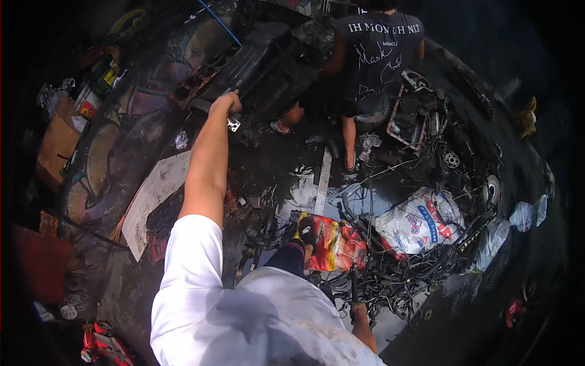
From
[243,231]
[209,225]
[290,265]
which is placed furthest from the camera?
[243,231]

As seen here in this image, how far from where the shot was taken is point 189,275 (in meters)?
0.169

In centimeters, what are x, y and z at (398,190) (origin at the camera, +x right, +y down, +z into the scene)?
(99.9, 3.1, 162.2)

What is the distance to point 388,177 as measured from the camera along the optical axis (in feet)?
5.282

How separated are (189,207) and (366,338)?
0.599 meters

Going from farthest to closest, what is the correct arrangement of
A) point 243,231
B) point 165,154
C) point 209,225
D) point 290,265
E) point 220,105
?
point 165,154
point 243,231
point 290,265
point 220,105
point 209,225

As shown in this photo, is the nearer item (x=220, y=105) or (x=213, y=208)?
(x=213, y=208)

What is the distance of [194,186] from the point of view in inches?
10.43

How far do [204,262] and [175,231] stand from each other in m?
0.069

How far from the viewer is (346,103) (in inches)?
35.68

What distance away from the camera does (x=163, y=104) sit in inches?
62.80

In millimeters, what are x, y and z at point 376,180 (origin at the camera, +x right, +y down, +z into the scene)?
(754, -65, 1648)

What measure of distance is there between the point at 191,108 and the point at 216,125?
135.8cm

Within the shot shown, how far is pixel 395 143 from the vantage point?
60.09 inches

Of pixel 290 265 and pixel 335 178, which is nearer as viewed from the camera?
pixel 290 265

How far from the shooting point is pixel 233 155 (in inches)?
67.05

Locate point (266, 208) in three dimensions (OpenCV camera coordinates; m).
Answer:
(-0.255, 0.181, 1.599)

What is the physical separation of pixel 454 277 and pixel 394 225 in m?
1.178

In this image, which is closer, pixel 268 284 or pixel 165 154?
pixel 268 284

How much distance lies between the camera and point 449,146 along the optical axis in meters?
1.555

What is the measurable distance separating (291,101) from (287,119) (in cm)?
64.4

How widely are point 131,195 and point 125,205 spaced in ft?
0.604

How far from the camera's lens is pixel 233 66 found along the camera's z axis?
4.184 ft
